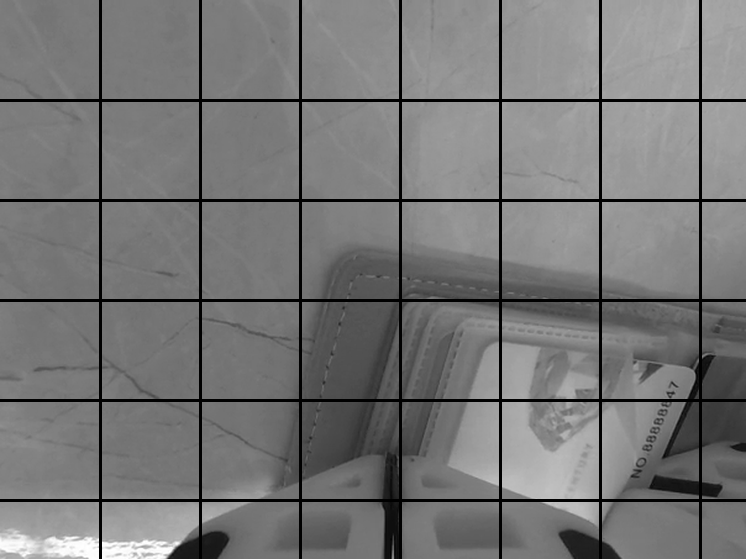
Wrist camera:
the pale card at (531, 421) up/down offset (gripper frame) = up by 0.6 centimeters
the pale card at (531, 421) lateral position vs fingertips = right by 2.9 centimeters
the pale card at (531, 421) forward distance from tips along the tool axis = 1.0 centimeters
